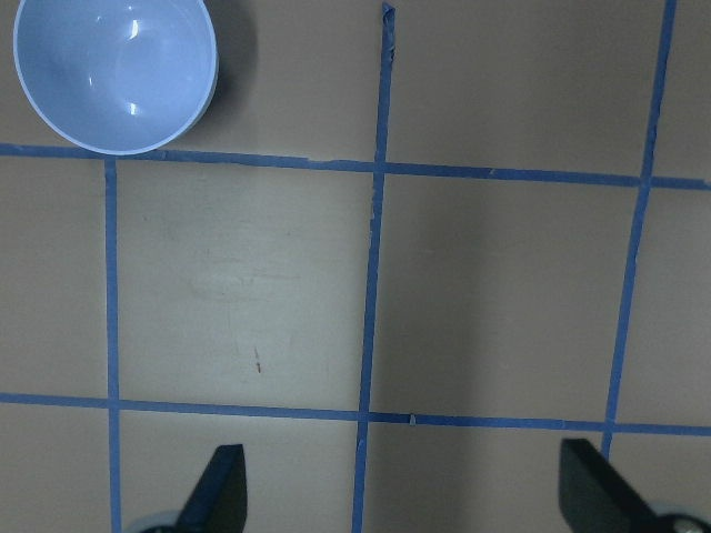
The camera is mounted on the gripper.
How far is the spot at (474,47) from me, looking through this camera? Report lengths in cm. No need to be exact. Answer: roughly 45 cm
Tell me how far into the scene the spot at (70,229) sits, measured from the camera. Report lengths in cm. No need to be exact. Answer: roughly 47 cm
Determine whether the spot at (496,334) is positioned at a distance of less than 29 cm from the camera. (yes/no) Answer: no
